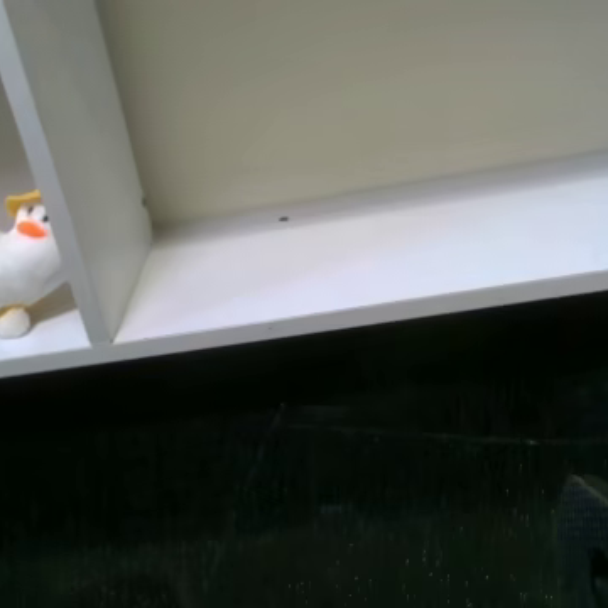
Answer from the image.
1. If the robot's other arm moved the white divider at column 48, row 41 into line with this gripper, toward which side of the image would it move it?
1) right
2) left
1)
2. Does pushing the gripper 10 centimeters ahead make its fingertips undershoot the white divider at column 48, row 41?
1) Yes
2) No
1)
